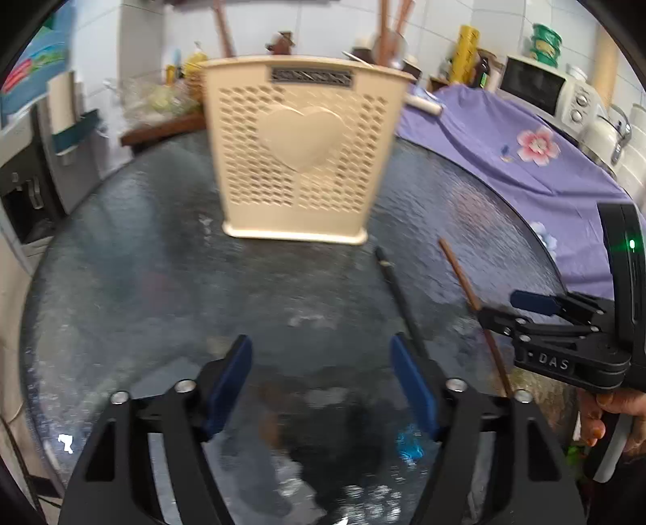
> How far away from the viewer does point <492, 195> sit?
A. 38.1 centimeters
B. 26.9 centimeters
A.
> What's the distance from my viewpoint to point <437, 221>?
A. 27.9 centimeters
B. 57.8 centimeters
A.
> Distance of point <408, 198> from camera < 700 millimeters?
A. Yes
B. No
A.
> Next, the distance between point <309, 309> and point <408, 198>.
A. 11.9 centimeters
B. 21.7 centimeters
B.
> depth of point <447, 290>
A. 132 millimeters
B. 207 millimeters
B.
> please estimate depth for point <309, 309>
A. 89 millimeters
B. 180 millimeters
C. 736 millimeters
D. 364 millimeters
B.
